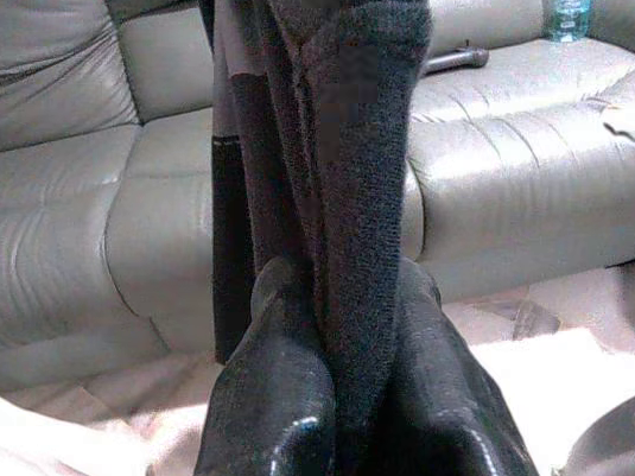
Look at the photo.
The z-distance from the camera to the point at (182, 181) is 89.3 cm.
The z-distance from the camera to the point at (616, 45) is 111.2 cm.
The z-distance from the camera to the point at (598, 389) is 92.2 cm.
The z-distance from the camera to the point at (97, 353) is 92.8 cm.
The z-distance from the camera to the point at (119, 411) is 102.1 cm.
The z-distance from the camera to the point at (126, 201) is 85.9 cm.
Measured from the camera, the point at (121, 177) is 95.2 cm away.
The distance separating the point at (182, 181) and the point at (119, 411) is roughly 53.3 cm.
